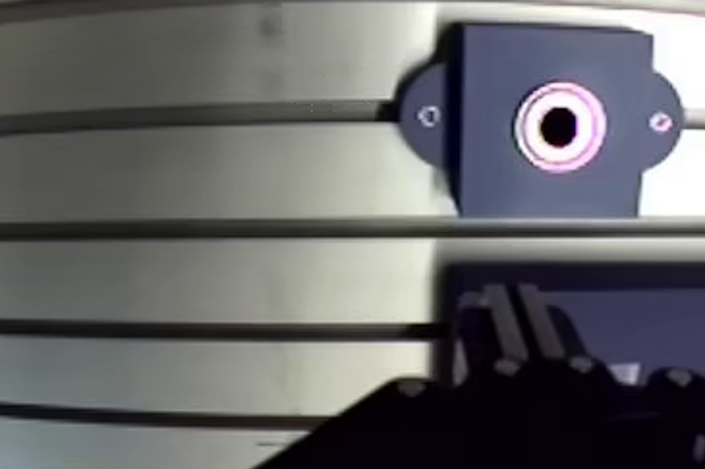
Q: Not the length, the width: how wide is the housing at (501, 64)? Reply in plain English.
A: About 7.5 centimeters across.
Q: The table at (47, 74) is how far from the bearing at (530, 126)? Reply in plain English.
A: Approximately 20.0 centimeters.
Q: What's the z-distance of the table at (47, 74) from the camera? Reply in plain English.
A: It's 28.7 centimeters away.
